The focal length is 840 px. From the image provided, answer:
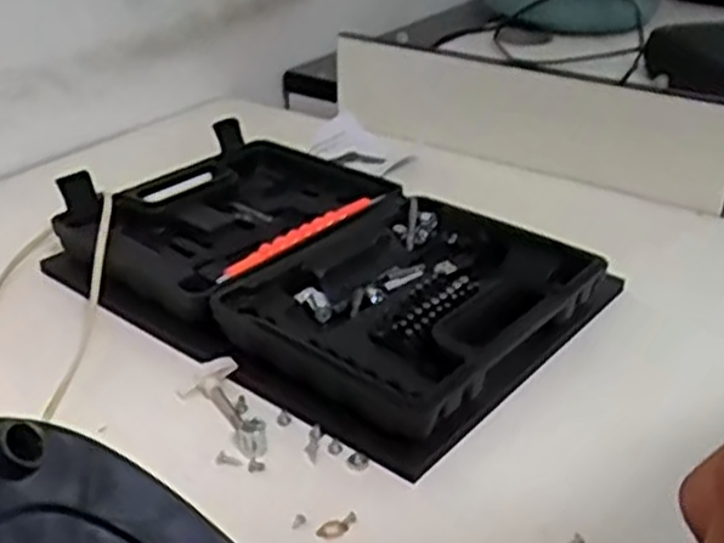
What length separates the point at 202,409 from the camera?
0.48m

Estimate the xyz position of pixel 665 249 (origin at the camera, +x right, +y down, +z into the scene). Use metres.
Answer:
(0.293, -0.021, 0.804)

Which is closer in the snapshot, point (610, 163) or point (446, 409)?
point (446, 409)

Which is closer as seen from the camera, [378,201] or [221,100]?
[378,201]

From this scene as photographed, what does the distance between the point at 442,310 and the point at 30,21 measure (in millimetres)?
477

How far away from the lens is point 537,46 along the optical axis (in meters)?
1.17

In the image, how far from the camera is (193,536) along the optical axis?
221 millimetres

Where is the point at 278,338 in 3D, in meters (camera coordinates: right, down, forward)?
(-0.047, 0.038, 0.476)

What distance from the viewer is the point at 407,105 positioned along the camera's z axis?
2.871 ft

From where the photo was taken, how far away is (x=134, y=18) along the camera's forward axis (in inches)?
32.83

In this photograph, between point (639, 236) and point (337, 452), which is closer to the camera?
point (337, 452)

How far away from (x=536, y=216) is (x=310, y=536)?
0.55 meters

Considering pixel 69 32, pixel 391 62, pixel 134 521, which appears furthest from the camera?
pixel 391 62

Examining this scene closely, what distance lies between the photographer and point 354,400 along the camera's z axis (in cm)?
45.1

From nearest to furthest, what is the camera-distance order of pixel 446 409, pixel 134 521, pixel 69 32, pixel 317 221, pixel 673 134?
pixel 134 521 → pixel 446 409 → pixel 317 221 → pixel 673 134 → pixel 69 32

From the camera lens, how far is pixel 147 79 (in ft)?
2.83

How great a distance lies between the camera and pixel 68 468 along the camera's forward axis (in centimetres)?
20.3

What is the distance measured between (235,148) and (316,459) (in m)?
0.36

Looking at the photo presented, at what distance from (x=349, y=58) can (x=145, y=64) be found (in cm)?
20.8

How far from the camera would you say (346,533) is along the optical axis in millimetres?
401

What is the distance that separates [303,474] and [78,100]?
525 mm

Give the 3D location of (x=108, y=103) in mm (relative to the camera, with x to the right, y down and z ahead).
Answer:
(-252, -167, 841)

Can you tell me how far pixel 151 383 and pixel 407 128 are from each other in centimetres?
48.1
